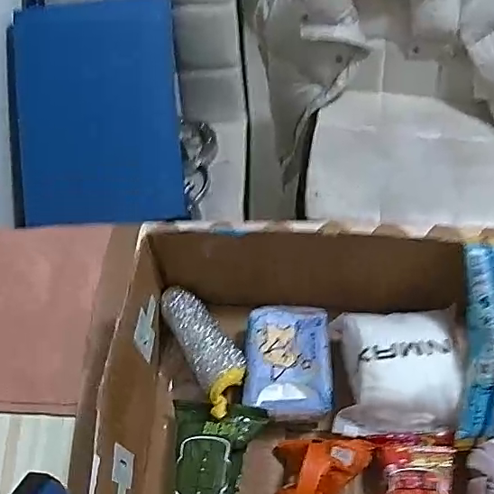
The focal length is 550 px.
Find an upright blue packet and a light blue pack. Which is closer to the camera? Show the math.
Upright blue packet: at (484, 336), depth ≈ 41.5 cm
Light blue pack: at (286, 359), depth ≈ 46.0 cm
Compare the depths: 41.5 < 46.0
Closer to the camera: upright blue packet
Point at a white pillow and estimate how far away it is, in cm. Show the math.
Pixel: (403, 368)
Endpoints: (395, 313), (399, 432)
Apparent span = sqrt((399 - 395)^2 + (432 - 313)^2) = 119 px
Actual span ≈ 9.9 cm
Distance from the camera = focal length * actual span / apparent span = 550 * 9.9 / 119 = 45.8 cm
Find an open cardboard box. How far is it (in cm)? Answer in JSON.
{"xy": [121, 417], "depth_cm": 39.3}
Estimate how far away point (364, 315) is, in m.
0.468
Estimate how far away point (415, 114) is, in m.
1.109
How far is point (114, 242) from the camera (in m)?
0.565
